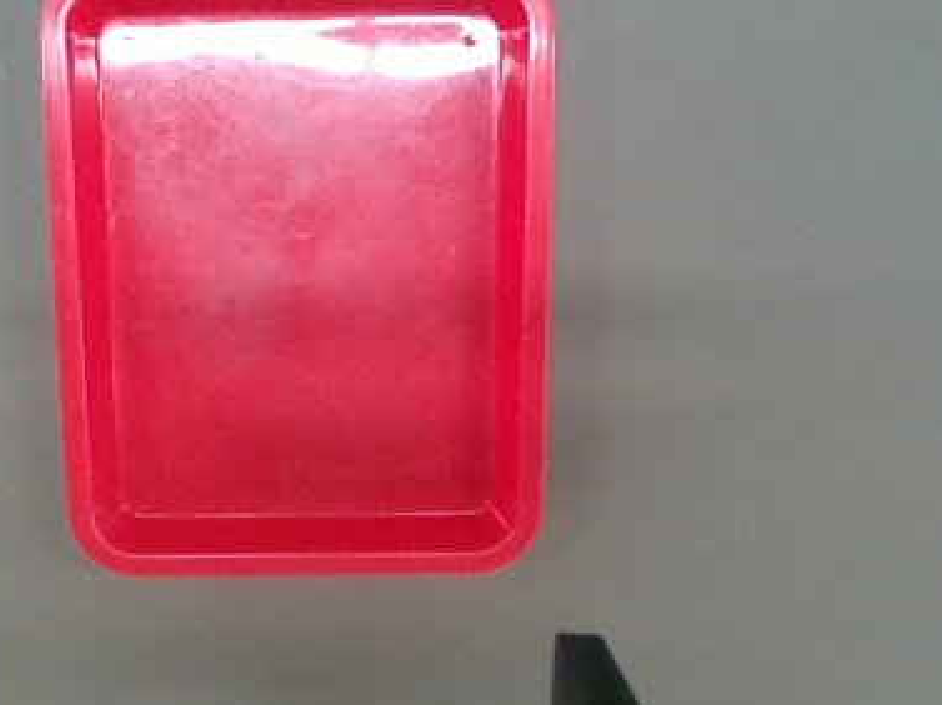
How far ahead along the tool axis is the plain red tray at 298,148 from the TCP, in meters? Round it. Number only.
0.38
